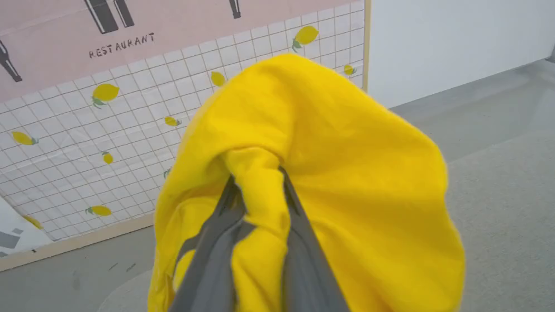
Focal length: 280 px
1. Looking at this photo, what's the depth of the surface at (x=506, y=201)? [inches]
20.1 inches.
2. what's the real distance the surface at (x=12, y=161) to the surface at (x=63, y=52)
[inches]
15.2 inches.
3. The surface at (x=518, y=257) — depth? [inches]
16.8 inches.
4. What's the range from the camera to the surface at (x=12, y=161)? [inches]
28.2 inches.
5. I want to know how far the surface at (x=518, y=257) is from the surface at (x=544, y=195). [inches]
6.3 inches.
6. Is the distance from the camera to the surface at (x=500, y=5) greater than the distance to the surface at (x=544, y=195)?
Yes.
